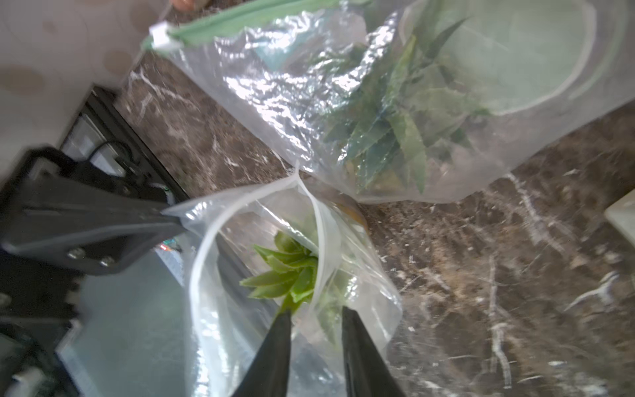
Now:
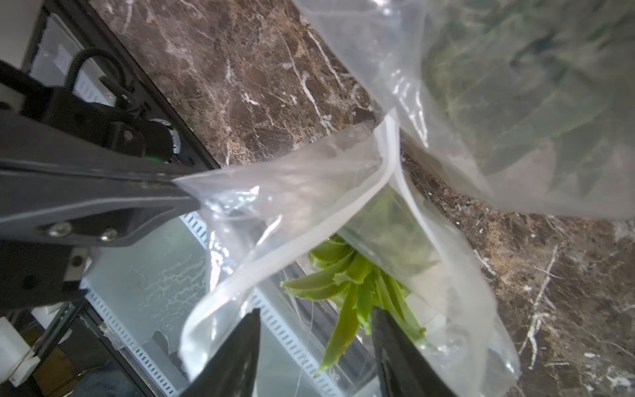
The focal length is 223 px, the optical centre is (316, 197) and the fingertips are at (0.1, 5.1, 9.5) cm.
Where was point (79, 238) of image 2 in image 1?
[87, 261]
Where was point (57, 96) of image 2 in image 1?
[80, 166]
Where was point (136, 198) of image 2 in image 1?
[136, 225]
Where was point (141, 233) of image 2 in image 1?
[131, 259]
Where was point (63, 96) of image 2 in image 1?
[84, 166]
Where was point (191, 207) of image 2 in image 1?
[173, 231]
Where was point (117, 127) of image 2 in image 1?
[118, 184]
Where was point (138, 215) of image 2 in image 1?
[130, 243]
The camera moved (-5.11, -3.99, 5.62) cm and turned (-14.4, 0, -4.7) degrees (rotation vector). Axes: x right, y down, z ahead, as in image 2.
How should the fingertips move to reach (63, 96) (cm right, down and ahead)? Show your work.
Match in image 1: (84, 166)
Lens distortion: small, but non-square pixels can throw off triangulation
Estimated depth: about 12.0 cm
Right of the camera: about -13.7 cm
Down from the camera: about -5.1 cm
From the fingertips = (right, down, depth) - fingertips = (-13.7, -5.1, 12.0) - (0.1, 5.1, 9.5) = (-13.8, -10.2, 2.5) cm
Between the fingers? no
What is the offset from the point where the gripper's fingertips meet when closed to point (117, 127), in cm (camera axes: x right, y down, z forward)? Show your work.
Match in image 1: (118, 184)
Lens distortion: small, but non-square pixels can throw off triangulation
Estimated depth: about 14.1 cm
Right of the camera: about -12.6 cm
Down from the camera: about -4.1 cm
From the fingertips = (right, down, depth) - fingertips = (-12.6, -4.1, 14.1) - (0.1, 5.1, 9.5) = (-12.7, -9.2, 4.6) cm
Between the fingers? no
